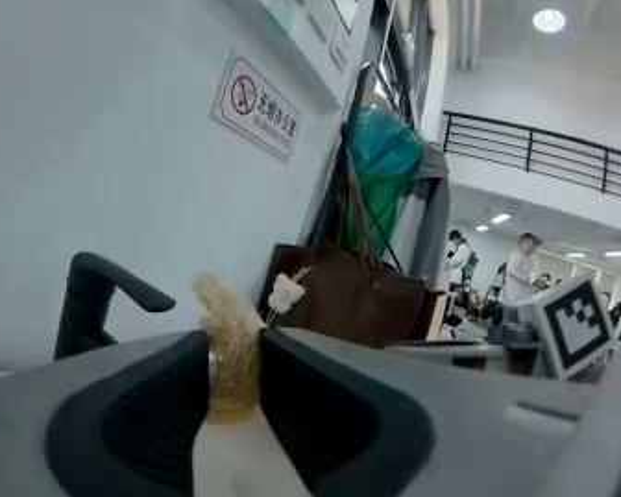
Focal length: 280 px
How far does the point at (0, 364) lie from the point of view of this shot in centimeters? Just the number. 18.9
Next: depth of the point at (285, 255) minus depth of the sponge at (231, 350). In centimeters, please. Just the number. 55.1
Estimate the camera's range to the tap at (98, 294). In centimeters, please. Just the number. 18.8
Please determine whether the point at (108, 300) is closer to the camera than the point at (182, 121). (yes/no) yes
